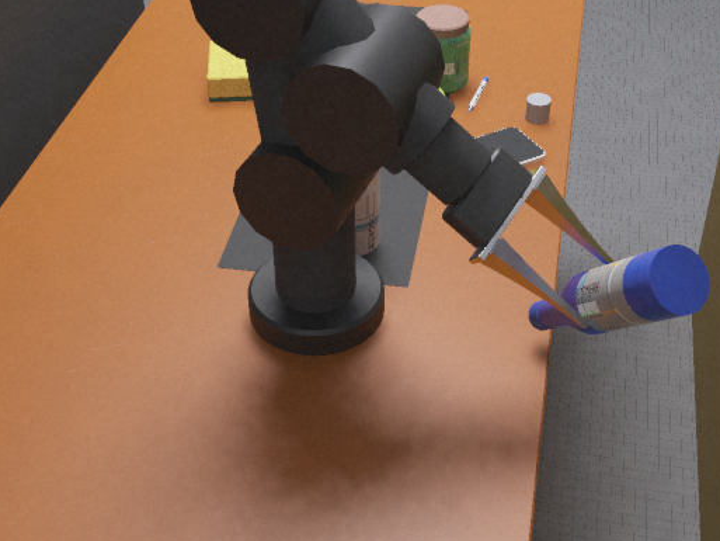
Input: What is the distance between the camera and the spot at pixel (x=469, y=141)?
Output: 1.0 m
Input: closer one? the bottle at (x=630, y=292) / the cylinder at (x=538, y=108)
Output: The bottle
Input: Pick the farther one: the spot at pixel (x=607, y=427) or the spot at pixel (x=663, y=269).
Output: The spot at pixel (x=607, y=427)
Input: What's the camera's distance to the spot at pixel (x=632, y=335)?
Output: 2.1 m
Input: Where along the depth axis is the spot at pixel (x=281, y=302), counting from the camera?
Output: 1.2 m
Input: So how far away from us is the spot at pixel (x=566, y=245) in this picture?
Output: 2.3 m
